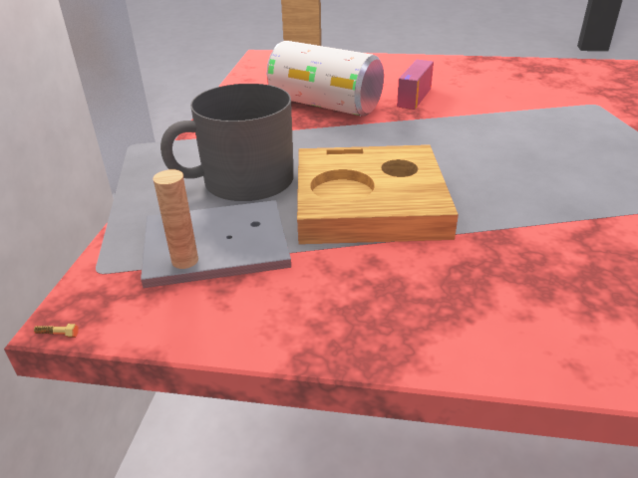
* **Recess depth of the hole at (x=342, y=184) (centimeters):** 1
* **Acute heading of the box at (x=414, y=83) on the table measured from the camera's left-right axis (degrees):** 66
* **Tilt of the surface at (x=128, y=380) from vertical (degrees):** 0
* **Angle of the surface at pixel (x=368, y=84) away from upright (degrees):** 0
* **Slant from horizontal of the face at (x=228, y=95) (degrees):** 90
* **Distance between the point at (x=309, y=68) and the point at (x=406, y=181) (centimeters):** 22
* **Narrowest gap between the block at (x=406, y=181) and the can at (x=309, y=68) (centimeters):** 10
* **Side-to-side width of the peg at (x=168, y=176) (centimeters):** 2
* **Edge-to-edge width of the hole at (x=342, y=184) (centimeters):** 5
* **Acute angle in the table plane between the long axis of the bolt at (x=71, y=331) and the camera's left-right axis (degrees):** 4
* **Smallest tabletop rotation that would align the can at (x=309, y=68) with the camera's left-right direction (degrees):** 31
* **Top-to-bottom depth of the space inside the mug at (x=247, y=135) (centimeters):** 7
